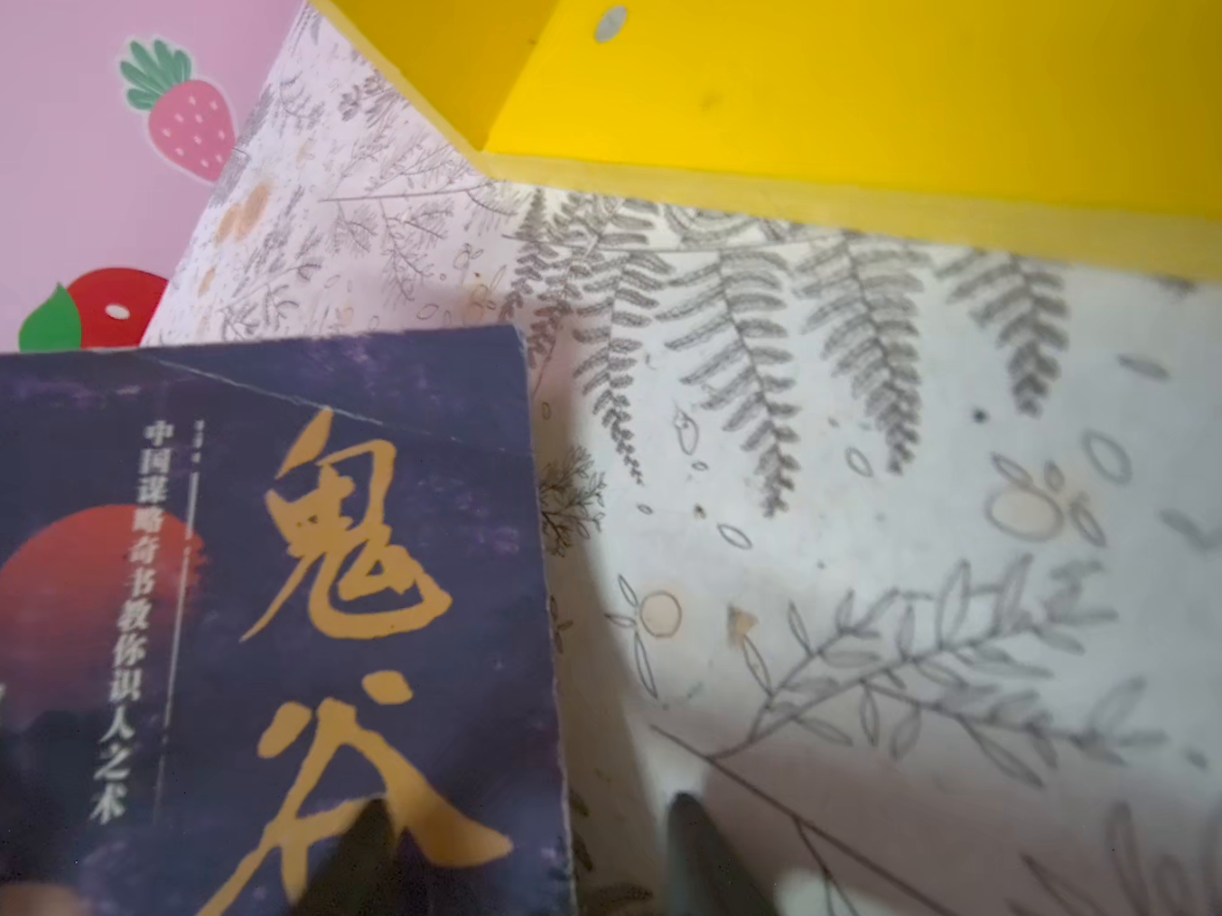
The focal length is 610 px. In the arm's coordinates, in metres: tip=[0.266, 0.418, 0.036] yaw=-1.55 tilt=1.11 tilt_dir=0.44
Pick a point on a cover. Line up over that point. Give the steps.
Cover: at (125, 614)
Where the gripper would land: (524, 834)
Error right in the picture ≈ -0.053 m
Error up in the picture ≈ 0.032 m
Picture right, in the arm's axes = (cos(yaw), sin(yaw)) = (cos(-1.55), sin(-1.55)) = (0.021, -1.000)
Picture up, in the arm's axes = (-sin(yaw), cos(yaw)) = (1.000, 0.021)
Move = error right × picture right + error up × picture up = -0.053 × (0.021, -1.000) + 0.032 × (1.000, 0.021) = (0.031, 0.054) m
Goal = tip + move = (0.266, 0.418) + (0.031, 0.054) = (0.297, 0.472) m
Distance to move = √(0.031² + 0.054²) = 0.062 m
Lined up already (within 0.02 m)? 0.062 ≥ 0.02, so no
